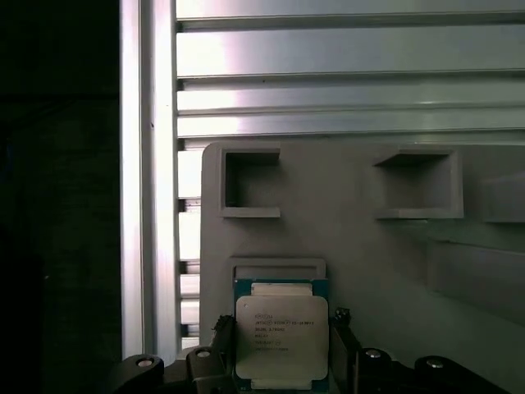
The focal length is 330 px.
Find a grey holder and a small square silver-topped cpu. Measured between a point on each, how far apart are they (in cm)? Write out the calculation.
Grey holder: pixel (422, 180), depth ≈ 19.6 cm
Small square silver-topped cpu: pixel (281, 328), depth ≈ 15.0 cm
Gap across the image ≈ 11.3 cm
Depth gap = 19.6 - 15.0 = 4.6 cm
Straight-line distance = √(gap across the image² + depth gap²) = √(11.3² + 4.6²) = 12.2 cm
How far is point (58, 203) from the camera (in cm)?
105.4
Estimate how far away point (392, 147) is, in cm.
20.5
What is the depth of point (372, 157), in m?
0.205
